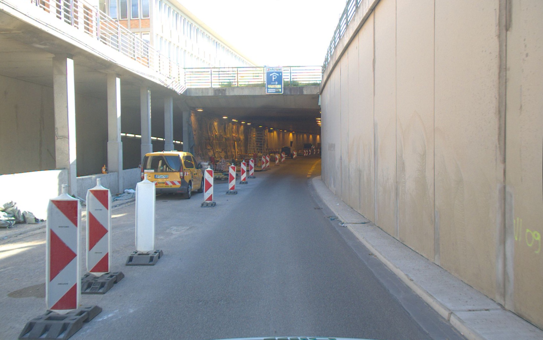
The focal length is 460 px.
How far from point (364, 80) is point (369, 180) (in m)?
2.45

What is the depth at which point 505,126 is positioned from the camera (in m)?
4.67

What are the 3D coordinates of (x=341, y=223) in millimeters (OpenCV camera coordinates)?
(1616, 1314, 11243)

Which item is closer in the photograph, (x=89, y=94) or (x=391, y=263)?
(x=391, y=263)

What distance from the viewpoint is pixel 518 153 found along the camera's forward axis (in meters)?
4.43

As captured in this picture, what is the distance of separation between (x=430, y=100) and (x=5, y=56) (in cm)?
1403

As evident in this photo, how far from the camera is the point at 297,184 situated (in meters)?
25.7

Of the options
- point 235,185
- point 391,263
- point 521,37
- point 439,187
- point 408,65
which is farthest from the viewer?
point 235,185

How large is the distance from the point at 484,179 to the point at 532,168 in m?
0.96

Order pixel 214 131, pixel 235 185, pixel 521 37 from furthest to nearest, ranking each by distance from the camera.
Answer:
pixel 214 131 > pixel 235 185 > pixel 521 37

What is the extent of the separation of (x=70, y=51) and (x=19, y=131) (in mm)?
7587

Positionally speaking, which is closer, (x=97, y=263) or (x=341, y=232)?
(x=97, y=263)

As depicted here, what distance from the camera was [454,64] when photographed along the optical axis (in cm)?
594

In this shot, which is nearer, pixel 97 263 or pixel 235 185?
pixel 97 263

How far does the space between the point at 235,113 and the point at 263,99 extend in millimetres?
7900

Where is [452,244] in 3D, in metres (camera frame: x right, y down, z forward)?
(2.36, 0.99, 6.11)

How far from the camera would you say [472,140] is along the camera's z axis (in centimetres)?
542

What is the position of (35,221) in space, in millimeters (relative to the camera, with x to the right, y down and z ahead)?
(-5653, 1214, 10723)

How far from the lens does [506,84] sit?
4.61 meters

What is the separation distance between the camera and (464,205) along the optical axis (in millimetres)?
5704

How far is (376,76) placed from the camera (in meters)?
10.4

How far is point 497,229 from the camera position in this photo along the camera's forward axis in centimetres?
490

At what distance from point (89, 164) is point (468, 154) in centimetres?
2480
